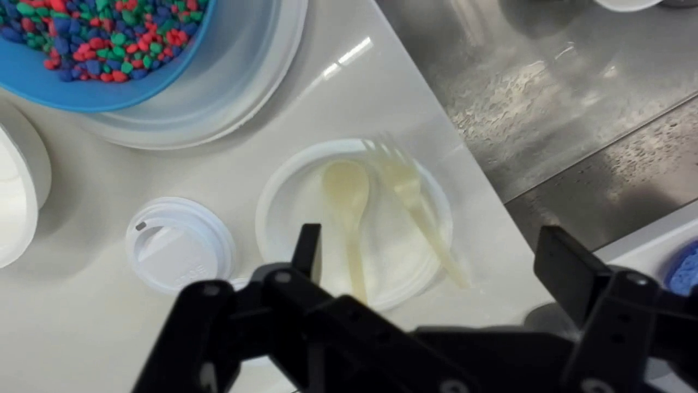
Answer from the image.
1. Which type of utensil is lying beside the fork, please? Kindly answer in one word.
Spoon
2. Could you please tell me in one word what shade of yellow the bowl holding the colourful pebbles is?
Blue
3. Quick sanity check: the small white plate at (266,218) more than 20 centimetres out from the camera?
yes
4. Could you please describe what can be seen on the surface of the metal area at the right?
Scattered water droplets
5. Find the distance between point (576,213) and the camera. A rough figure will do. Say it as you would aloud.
one hundred five centimetres
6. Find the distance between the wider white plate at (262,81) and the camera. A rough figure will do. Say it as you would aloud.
twenty-six centimetres
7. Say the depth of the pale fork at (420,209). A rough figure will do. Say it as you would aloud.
twenty-nine centimetres
